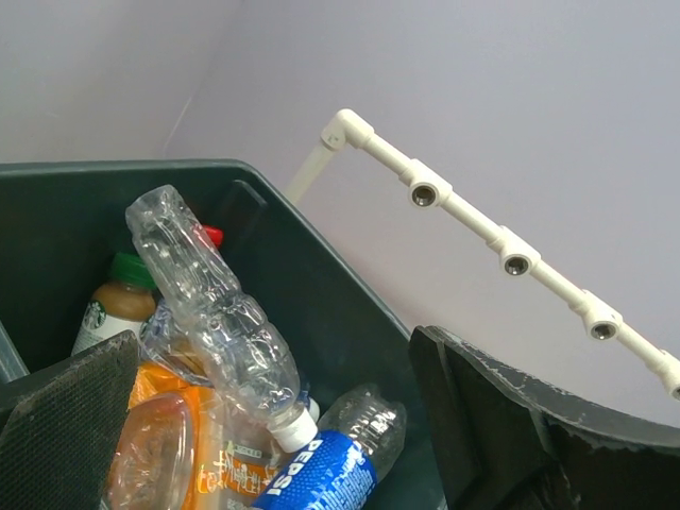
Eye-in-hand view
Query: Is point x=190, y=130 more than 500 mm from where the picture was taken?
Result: yep
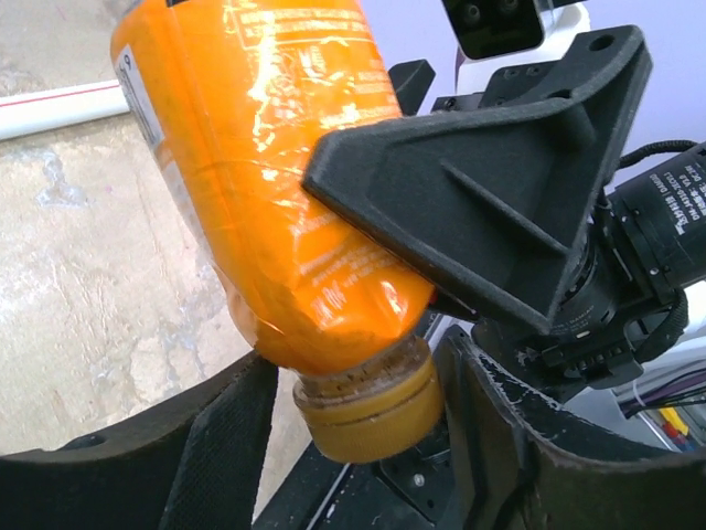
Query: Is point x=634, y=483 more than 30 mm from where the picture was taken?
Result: yep
